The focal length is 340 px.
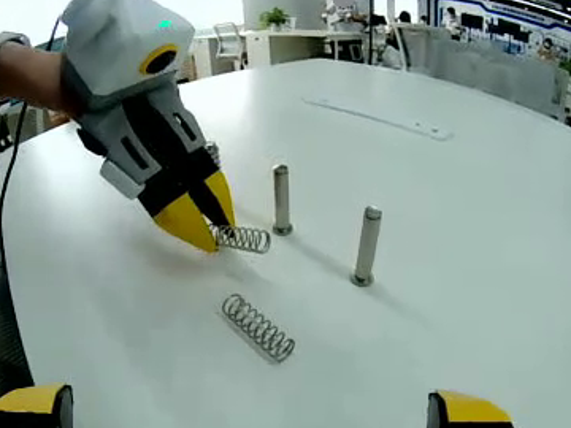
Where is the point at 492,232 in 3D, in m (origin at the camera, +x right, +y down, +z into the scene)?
(0.204, 0.015, 0.285)

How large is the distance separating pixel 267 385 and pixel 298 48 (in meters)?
4.09

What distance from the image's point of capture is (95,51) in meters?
0.15

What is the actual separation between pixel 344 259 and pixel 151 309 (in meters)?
0.15

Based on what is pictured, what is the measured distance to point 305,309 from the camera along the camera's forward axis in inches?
8.51

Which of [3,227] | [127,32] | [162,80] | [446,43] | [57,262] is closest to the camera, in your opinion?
[127,32]

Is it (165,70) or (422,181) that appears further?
(422,181)

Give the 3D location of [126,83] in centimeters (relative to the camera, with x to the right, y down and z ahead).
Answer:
(-9.5, -8.3, 17.9)

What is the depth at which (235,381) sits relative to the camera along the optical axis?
0.17 metres

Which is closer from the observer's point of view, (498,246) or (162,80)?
(162,80)

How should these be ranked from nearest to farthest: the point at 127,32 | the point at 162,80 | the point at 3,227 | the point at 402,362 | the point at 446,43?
the point at 127,32, the point at 402,362, the point at 162,80, the point at 3,227, the point at 446,43

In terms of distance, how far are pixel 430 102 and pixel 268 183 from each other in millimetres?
529

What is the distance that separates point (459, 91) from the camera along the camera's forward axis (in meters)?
0.84

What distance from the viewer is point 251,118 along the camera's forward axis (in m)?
0.56

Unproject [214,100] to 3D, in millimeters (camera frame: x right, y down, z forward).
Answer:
(-146, -246, 685)

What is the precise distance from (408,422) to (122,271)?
231 mm

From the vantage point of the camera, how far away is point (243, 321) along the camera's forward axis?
20.5 cm

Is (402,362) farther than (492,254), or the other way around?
(492,254)

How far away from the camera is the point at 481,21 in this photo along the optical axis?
3.73m

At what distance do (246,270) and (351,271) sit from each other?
7.9cm

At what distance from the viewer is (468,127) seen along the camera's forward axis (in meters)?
0.55

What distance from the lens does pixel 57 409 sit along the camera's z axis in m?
0.06
